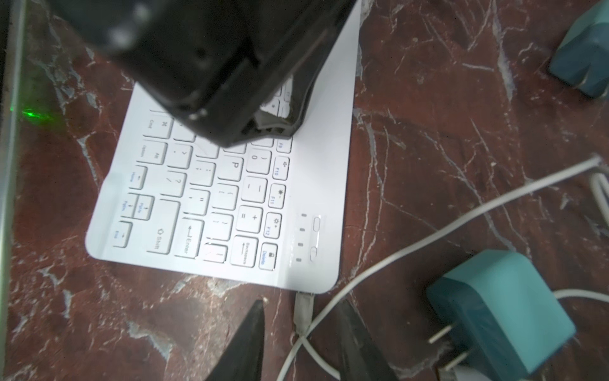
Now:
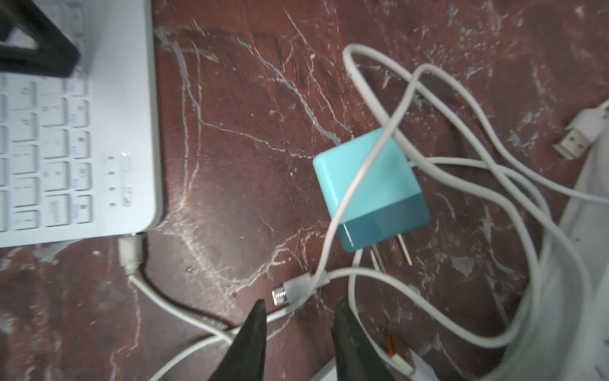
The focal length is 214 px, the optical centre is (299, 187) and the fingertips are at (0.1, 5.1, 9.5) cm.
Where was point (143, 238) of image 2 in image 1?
[313, 298]
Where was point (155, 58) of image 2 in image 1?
[350, 134]
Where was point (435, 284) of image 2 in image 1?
out of view
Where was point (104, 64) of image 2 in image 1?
[310, 130]
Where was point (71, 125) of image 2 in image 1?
[272, 176]
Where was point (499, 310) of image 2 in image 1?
out of view
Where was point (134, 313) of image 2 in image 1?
[290, 374]
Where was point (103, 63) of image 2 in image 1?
[309, 129]
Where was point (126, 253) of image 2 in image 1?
[302, 312]
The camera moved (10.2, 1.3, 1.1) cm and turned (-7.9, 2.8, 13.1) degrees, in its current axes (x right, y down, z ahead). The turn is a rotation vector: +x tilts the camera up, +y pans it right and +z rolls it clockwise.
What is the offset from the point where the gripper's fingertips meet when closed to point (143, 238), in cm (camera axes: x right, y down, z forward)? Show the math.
Same point in image 1: (313, 298)
Lens distortion: small
With the camera's turn undone = (313, 298) rotated by (7.9, -2.8, -13.1) degrees = (322, 258)
Parallax in x = 322 - 143 = 179 px
Pixels from centre = 322 - 299 = 23 px
Depth = (focal length * move right - pixels from centre * move ahead) / parallax = (214 * 10.2 - 23 * 1.1) / 179 = (2182.8 - 25.3) / 179 = 2157.5 / 179 = 12.1 cm
Right of the camera: about -8.8 cm
Down from the camera: about 2.7 cm
Offset = (right, down, depth) - fingertips = (-8.8, 2.7, 12.1) - (0.1, 5.1, 9.5) = (-8.9, -2.4, 2.6) cm
Between the fingers? no
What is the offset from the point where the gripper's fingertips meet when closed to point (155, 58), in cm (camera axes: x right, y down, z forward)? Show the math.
Same point in image 1: (350, 134)
Lens distortion: small
With the camera's turn undone = (350, 134) rotated by (7.9, -2.8, -13.1) degrees = (324, 93)
Parallax in x = 324 - 155 = 169 px
Pixels from centre = 324 - 299 = 25 px
Depth = (focal length * move right - pixels from centre * move ahead) / parallax = (214 * 10.2 - 25 * 1.1) / 169 = (2182.8 - 27.5) / 169 = 2155.3 / 169 = 12.8 cm
Right of the camera: about -8.6 cm
Down from the camera: about -7.2 cm
Offset = (right, down, depth) - fingertips = (-8.6, -7.2, 12.8) - (0.1, 5.1, 9.5) = (-8.7, -12.3, 3.3) cm
Between the fingers? no
